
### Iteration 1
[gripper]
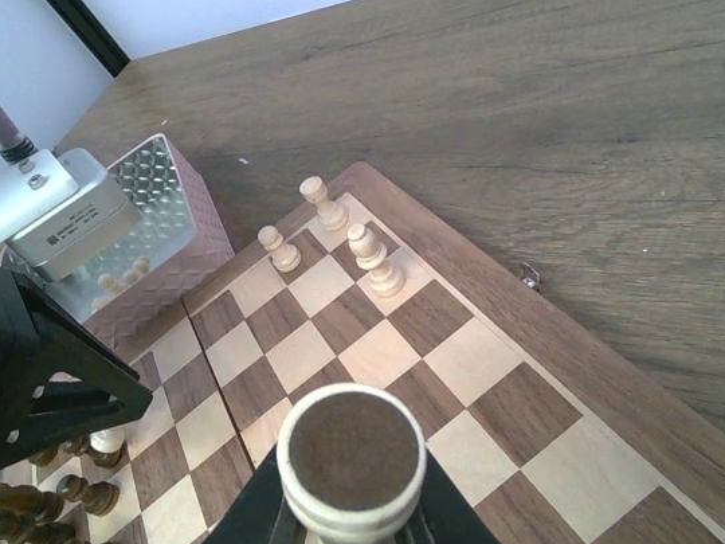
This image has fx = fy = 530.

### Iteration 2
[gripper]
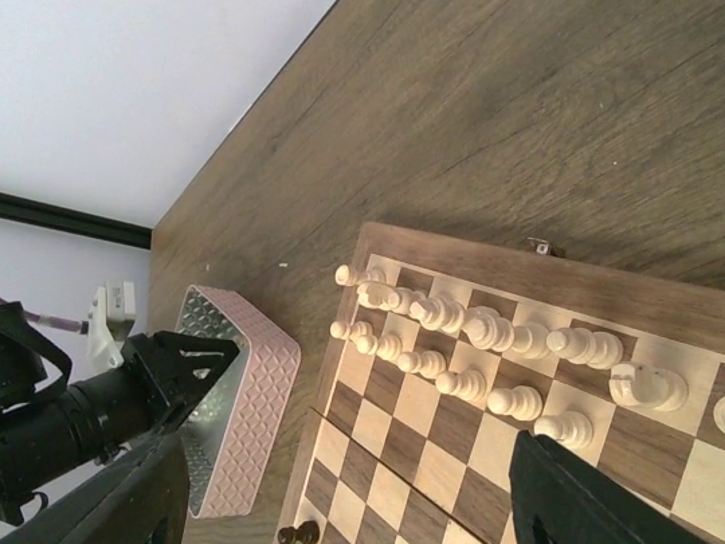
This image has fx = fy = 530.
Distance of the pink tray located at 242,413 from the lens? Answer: 42.3 cm.
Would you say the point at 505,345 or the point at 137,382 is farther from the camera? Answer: The point at 137,382.
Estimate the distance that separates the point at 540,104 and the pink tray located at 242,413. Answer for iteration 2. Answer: 31.5 cm.
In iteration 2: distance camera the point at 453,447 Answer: 28.4 cm.
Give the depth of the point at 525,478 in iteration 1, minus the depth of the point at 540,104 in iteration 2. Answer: -13.2 cm.
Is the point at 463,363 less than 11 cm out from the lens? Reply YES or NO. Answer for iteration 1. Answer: NO.
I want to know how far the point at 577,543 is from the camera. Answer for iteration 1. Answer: 16.6 cm.
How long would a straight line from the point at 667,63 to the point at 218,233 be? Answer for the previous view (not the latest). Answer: 29.7 cm.
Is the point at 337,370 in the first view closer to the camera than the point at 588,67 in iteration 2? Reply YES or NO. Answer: YES.
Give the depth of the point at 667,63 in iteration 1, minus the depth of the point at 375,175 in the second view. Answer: -11.5 cm.
